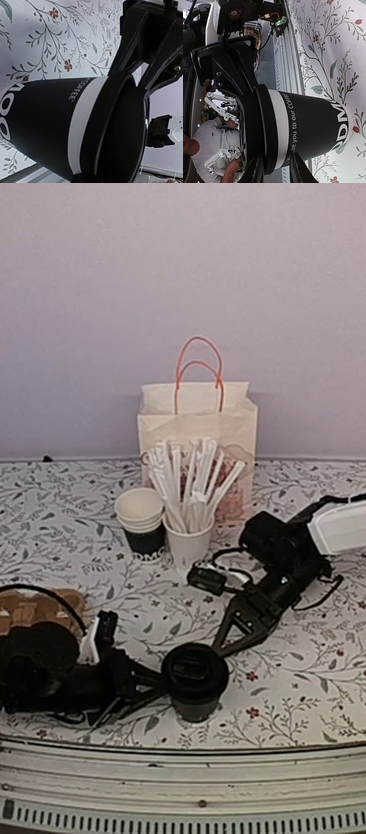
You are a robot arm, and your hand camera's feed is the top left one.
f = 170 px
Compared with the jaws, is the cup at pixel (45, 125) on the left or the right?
Left.
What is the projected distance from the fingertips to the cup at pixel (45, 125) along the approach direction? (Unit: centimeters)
1.8cm.
